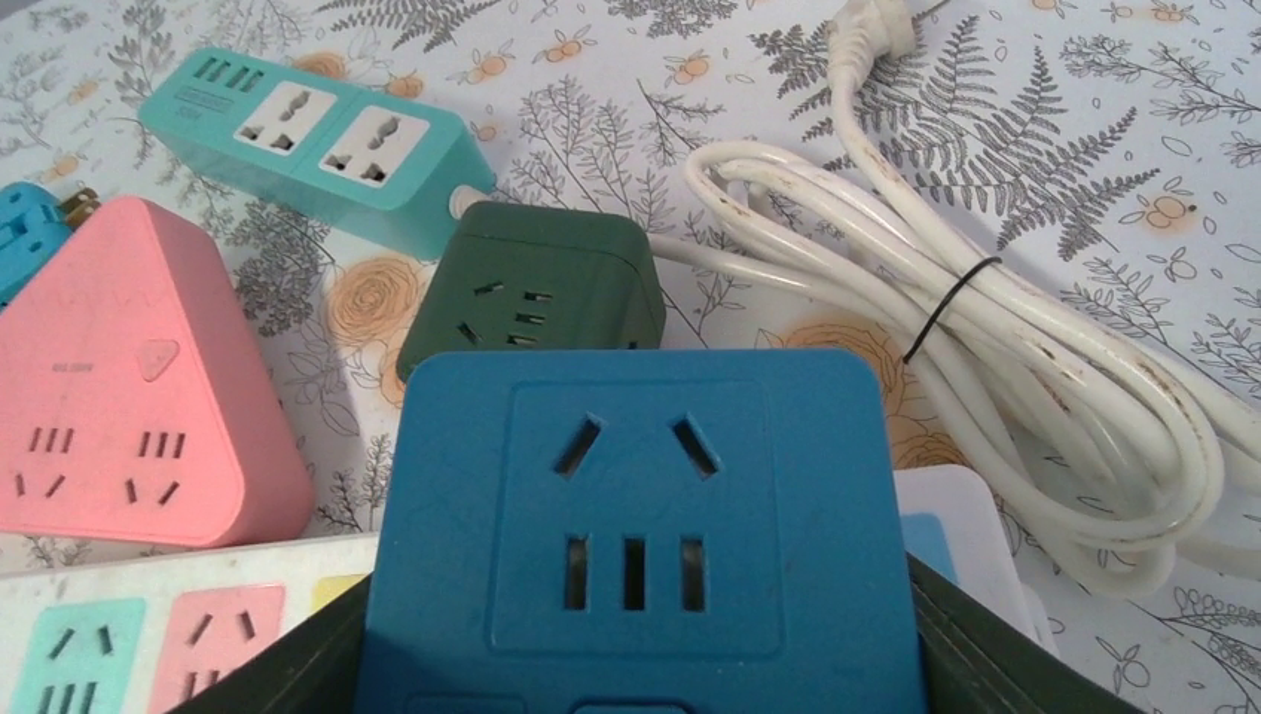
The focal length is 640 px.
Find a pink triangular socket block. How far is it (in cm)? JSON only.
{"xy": [150, 457], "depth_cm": 19.4}
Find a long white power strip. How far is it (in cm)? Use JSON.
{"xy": [124, 632], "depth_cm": 17.2}
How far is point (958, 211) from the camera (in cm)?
21.9
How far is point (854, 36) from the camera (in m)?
0.23
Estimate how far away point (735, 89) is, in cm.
26.1
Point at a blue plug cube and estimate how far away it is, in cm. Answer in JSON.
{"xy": [641, 557], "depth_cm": 7.0}
